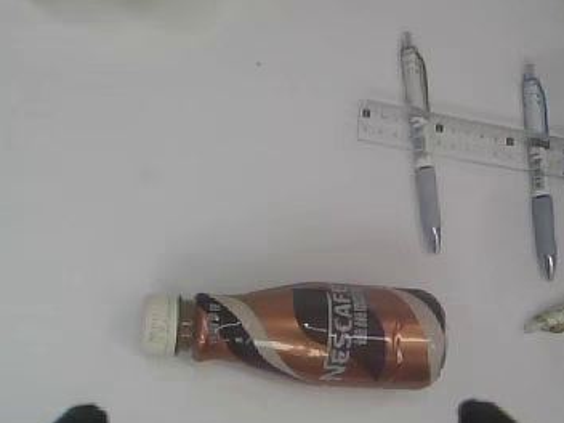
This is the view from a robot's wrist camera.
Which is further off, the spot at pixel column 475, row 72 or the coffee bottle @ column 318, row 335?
The spot at pixel column 475, row 72 is more distant.

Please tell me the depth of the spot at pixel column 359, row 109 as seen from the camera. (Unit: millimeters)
It's 511 mm away.

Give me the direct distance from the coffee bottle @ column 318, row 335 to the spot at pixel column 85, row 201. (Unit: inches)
About 6.1 in.

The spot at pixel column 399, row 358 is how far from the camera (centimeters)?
41.9 cm.

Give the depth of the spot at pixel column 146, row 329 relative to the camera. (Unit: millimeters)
Around 408 mm.

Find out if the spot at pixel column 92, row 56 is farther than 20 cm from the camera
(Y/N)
Y

